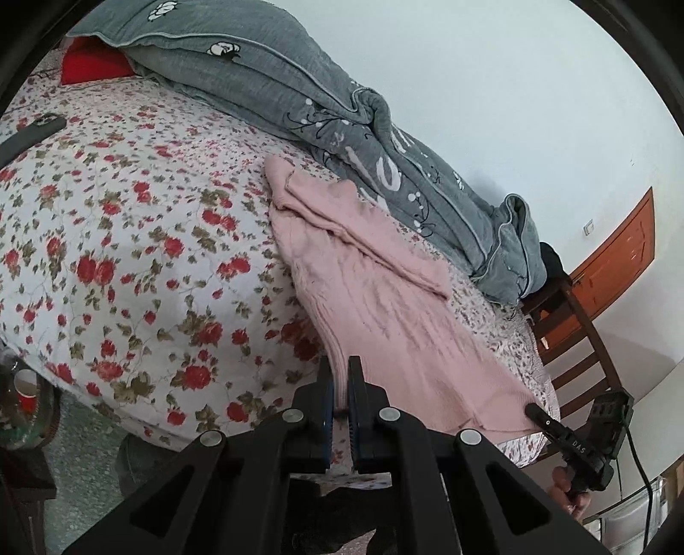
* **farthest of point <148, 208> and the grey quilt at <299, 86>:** the grey quilt at <299, 86>
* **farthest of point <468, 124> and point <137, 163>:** point <468, 124>
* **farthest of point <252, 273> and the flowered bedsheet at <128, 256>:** point <252, 273>
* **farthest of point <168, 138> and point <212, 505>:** point <168, 138>
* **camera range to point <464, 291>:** 0.684 m
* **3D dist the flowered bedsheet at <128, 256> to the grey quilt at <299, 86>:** 0.519 m
